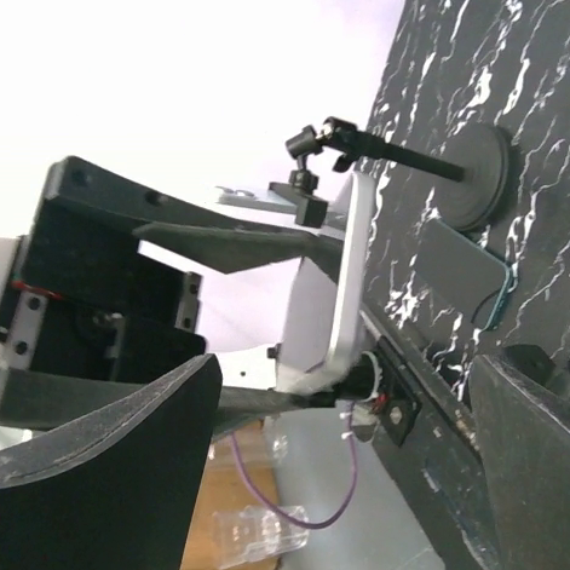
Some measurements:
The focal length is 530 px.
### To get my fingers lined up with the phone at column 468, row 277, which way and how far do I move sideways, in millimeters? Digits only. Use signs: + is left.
-124

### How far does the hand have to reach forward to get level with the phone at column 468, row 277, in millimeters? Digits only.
287

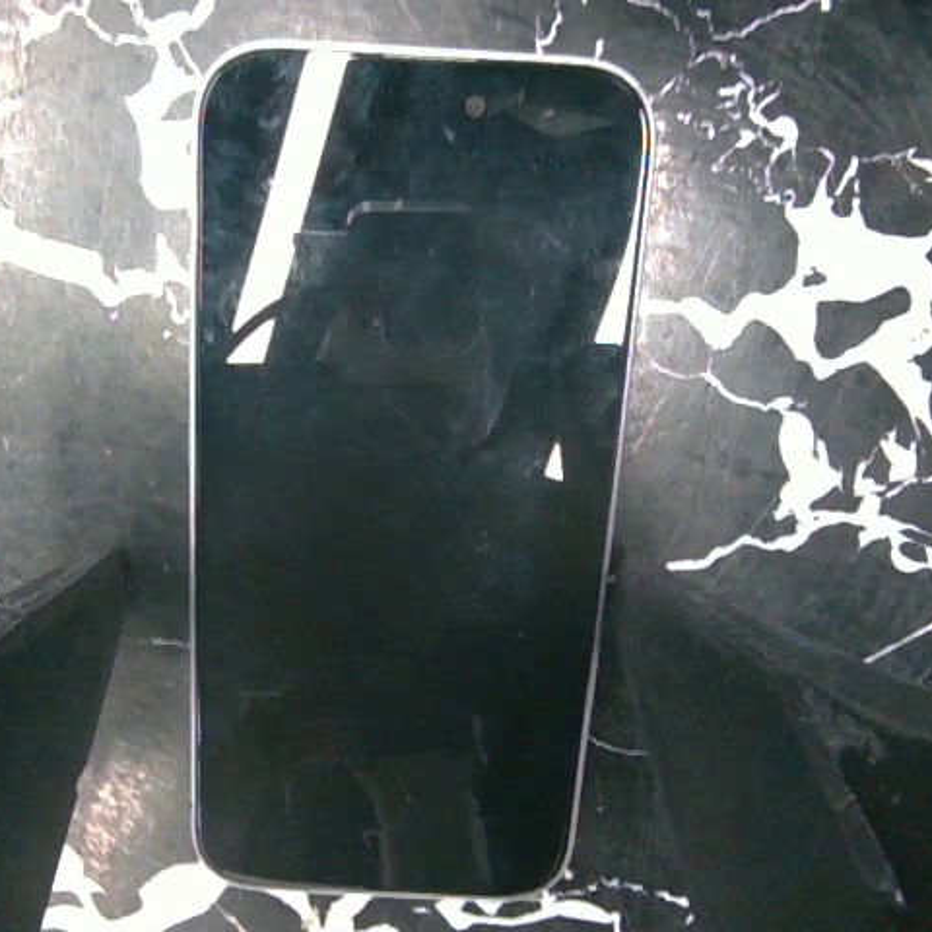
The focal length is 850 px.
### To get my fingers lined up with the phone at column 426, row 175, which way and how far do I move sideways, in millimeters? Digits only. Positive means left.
-10

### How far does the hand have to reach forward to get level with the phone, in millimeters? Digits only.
43

